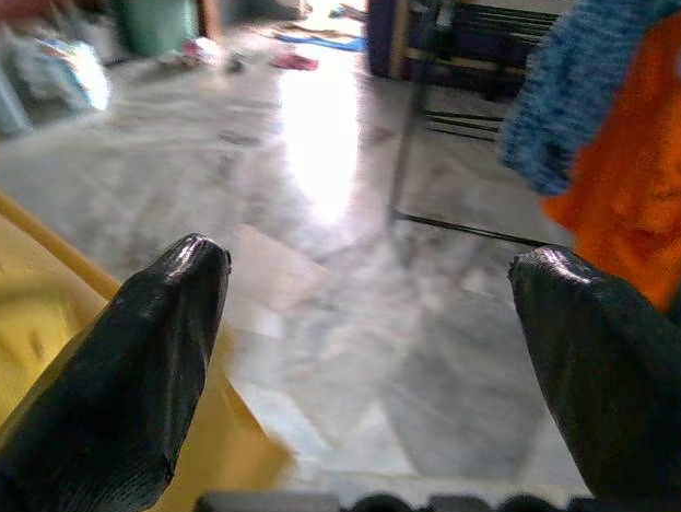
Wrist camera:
In terms of depth, which comes first from the camera: the surface at (x=365, y=397) or the surface at (x=538, y=255)?
The surface at (x=538, y=255).
In terms of depth, which comes first from the camera: the surface at (x=308, y=310) or the surface at (x=290, y=419)?
The surface at (x=290, y=419).
Camera-to-surface at (x=397, y=287) range? Report lengths in mm.
Around 1109 millimeters.
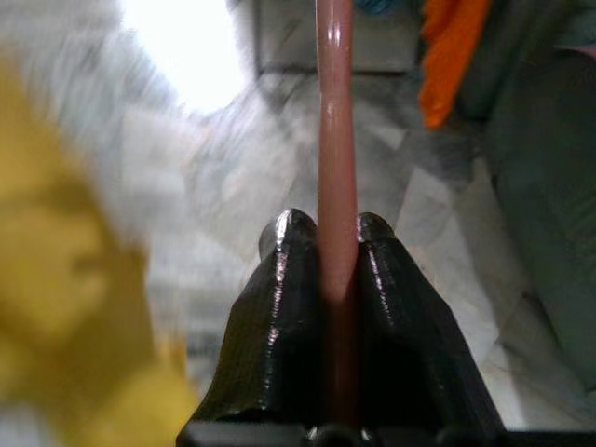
In terms of depth, which comes first from the camera: the surface at (x=439, y=194) or the surface at (x=558, y=46)?
The surface at (x=558, y=46).
Camera-to-surface at (x=205, y=144) range? Report lengths in mm.
Around 1065 millimeters.
